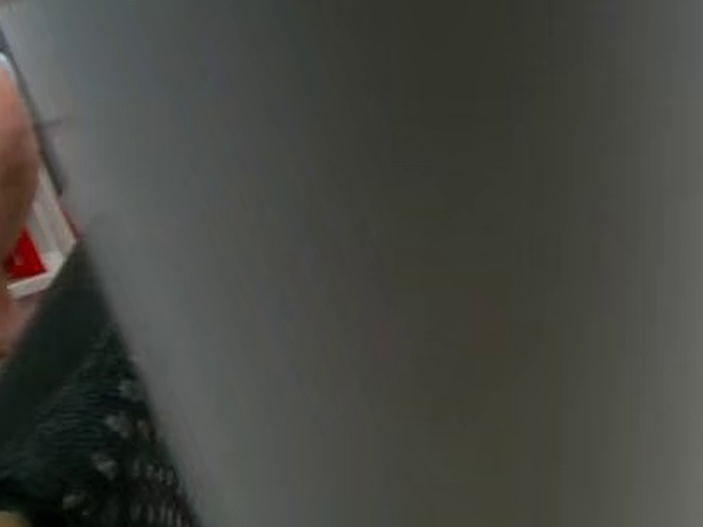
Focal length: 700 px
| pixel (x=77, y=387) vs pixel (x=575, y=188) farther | pixel (x=77, y=387) |
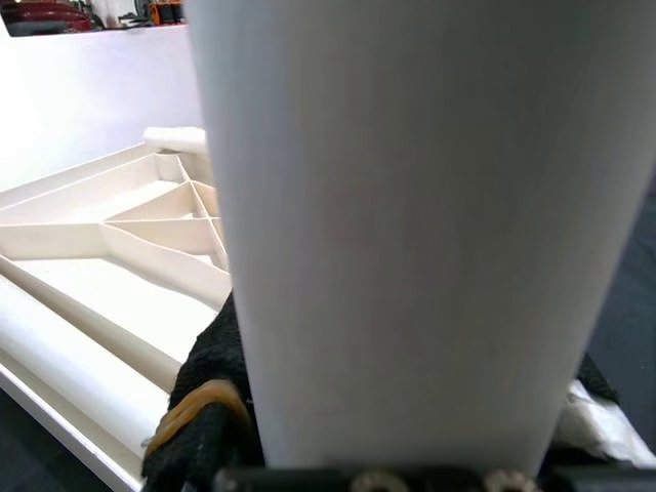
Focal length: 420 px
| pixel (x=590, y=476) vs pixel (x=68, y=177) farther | pixel (x=68, y=177) |
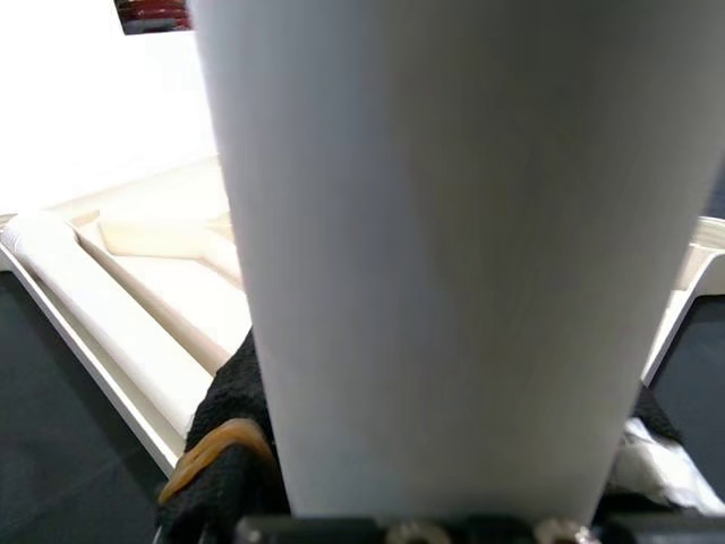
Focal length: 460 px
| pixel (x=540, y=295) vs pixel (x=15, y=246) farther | pixel (x=15, y=246) |
